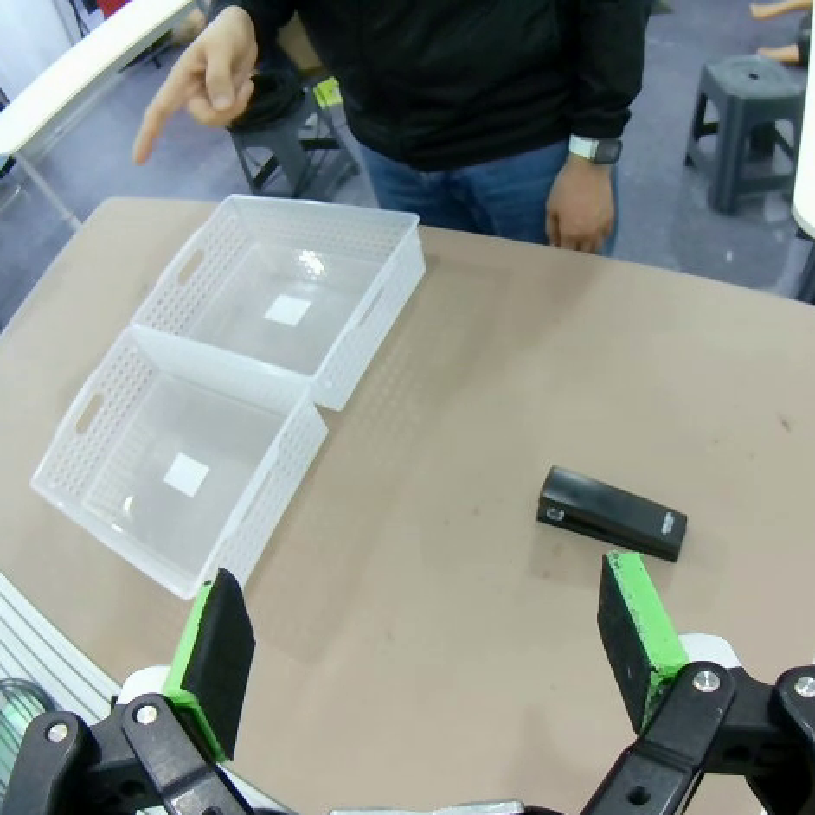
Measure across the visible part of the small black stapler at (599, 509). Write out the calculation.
Actual size: about 11.1 cm
Edges: (540, 491), (682, 536)
Size in pixels = sqrt((682 - 540)^2 + (536 - 491)^2) = 149 px
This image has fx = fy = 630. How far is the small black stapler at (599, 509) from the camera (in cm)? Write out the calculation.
Depth = focal length * actual size / size in pixels = 630 * 11.1 / 149 = 46.9 cm
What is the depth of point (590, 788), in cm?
39.8
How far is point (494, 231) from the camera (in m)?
0.866
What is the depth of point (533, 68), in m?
0.621
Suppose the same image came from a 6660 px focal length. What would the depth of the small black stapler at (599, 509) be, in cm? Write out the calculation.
Depth = focal length * actual size / size in pixels = 6660 * 11.1 / 149 = 496.1 cm
